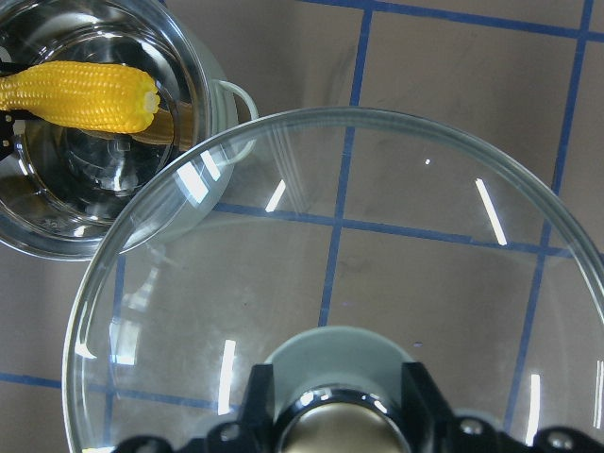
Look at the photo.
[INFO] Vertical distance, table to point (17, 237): 0.12 meters
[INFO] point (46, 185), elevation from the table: 0.07 meters
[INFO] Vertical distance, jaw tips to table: 0.34 meters
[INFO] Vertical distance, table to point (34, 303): 0.00 meters
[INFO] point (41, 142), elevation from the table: 0.06 meters
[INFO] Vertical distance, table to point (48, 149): 0.06 meters
